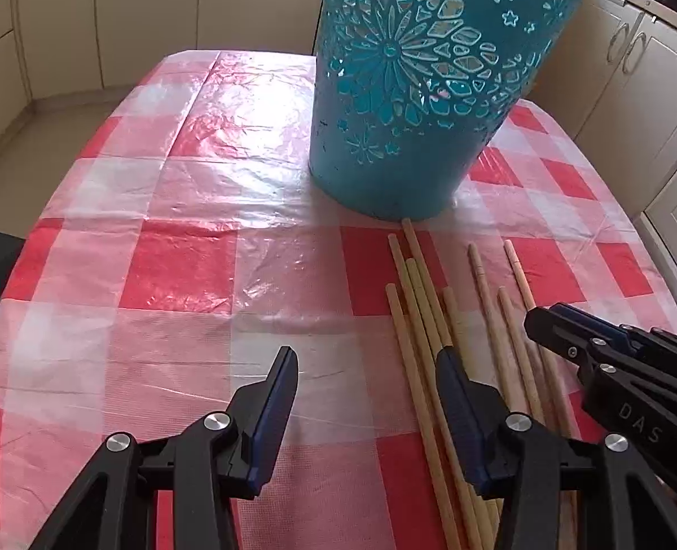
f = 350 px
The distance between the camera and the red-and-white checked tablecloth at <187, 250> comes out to 16.4 centimeters.
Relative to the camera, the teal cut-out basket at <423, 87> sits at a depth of 12.8 centimeters.
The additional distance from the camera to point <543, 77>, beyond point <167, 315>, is 72.6 centimeters.
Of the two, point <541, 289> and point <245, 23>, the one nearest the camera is point <541, 289>.
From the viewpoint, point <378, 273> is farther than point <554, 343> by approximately 3.7 centimeters.
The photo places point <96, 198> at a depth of 16.9 centimeters.
